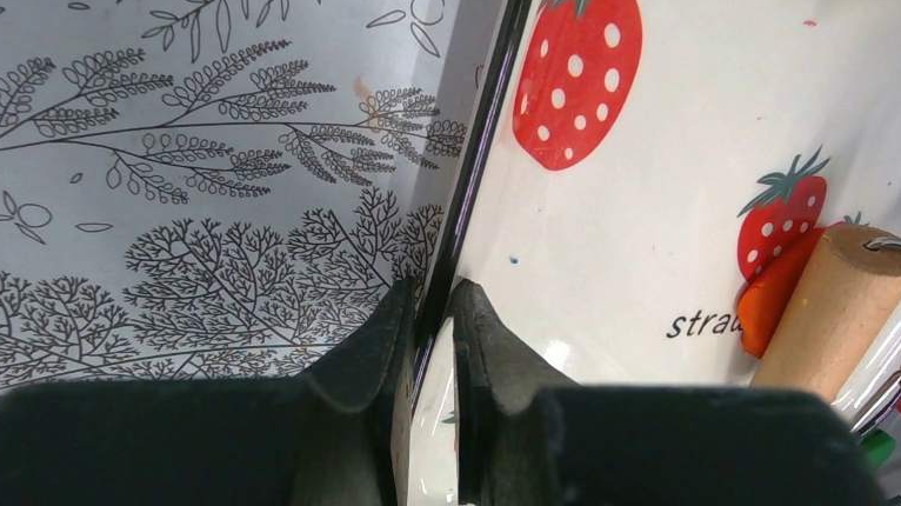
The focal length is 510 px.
- Hand placement for shoving the dough away from the gripper: left or right side of it, from the camera's view?
- Left
- If this image were rotated 180 degrees, which side of the roller would the gripper be on, right or left?
- Right
- Would panning the wrist camera slightly right bring the dough nearer the image centre?
- Yes
- If an object at the centre and the roller were listed from right to left, would the roller be listed before or after the centre object?
- Before
